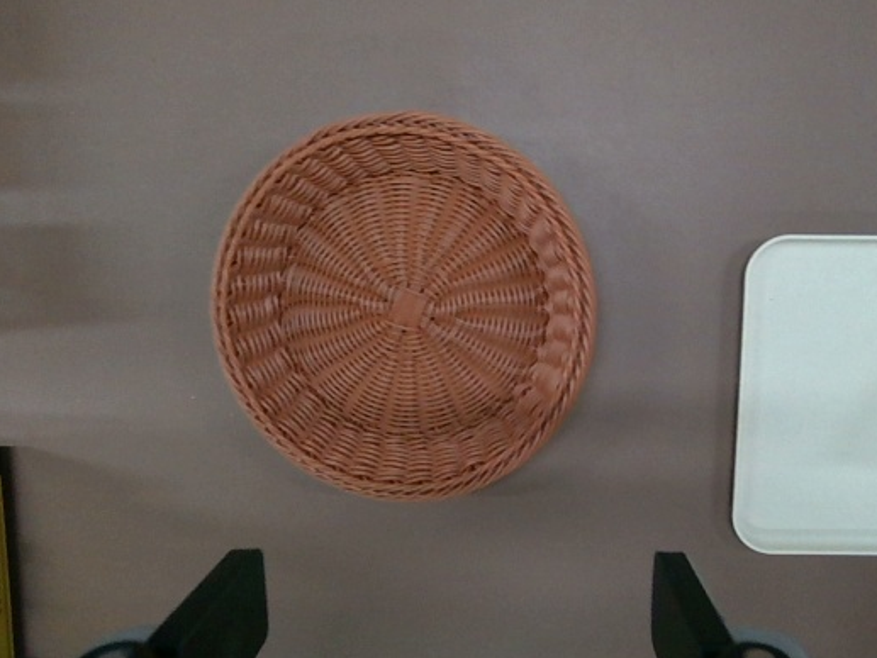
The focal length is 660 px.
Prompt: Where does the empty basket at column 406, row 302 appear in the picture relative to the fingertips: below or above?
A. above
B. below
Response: A. above

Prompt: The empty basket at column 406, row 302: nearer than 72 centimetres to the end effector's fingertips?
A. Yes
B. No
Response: A. Yes

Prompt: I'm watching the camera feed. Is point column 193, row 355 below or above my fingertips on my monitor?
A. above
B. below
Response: A. above

